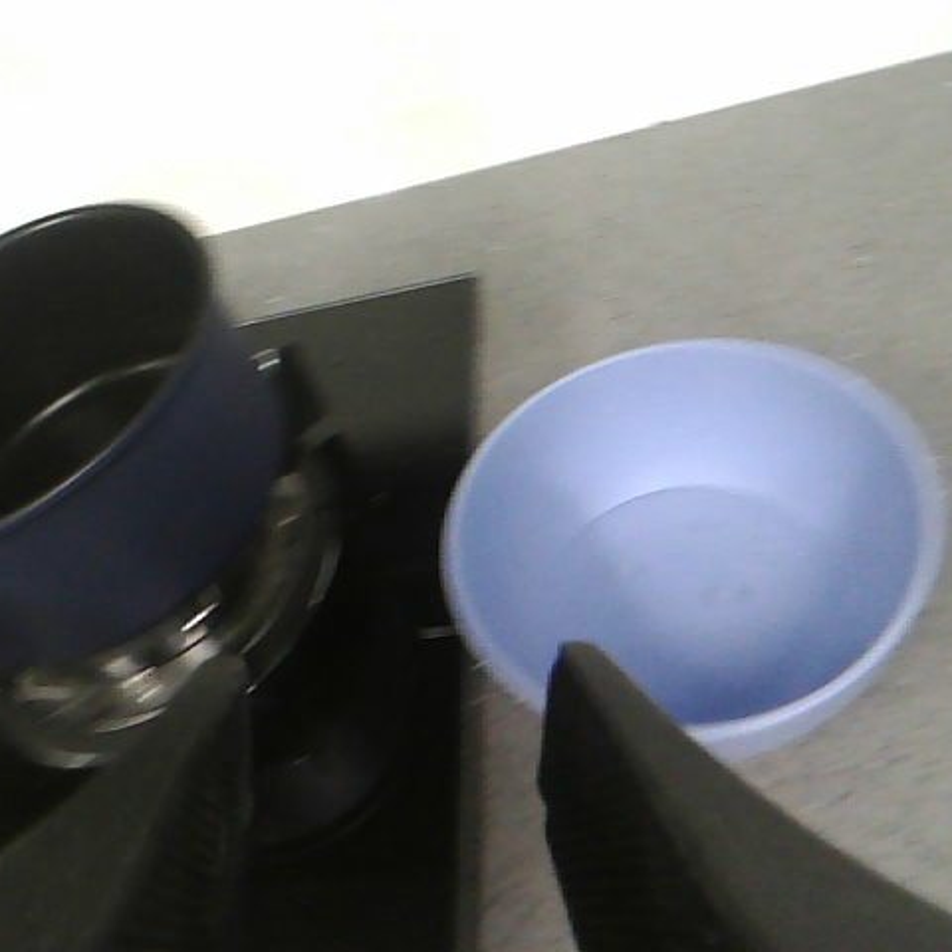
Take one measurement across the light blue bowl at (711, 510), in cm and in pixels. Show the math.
Real size ≈ 14.6 cm
Edge pixels: (464, 474), (926, 598)
Size in pixels = sqrt((926 - 464)^2 + (598 - 474)^2) = 478 px
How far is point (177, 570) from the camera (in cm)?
34.7
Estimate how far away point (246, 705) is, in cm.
10.7
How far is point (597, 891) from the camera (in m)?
0.094
